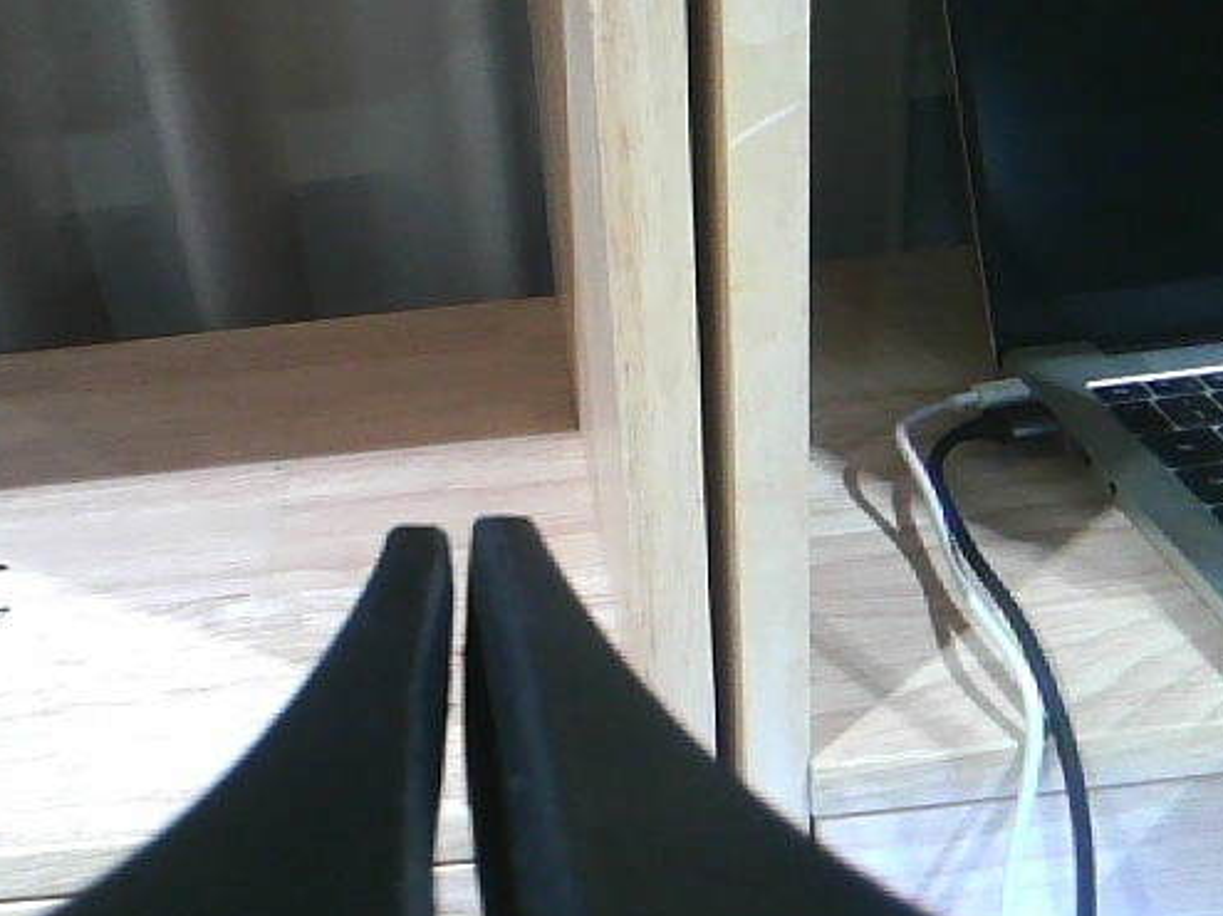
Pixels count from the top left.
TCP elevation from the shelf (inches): 6.6
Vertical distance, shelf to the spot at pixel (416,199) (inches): 1.2
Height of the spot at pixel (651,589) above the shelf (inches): 2.6
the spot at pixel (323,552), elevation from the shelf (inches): 0.0
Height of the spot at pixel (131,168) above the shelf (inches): 2.5
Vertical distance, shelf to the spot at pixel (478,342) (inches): 0.0
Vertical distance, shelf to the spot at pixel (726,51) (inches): 7.3
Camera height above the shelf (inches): 9.6
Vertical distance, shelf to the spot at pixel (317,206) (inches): 1.2
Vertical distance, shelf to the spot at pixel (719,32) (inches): 7.5
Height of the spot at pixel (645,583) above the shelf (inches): 2.6
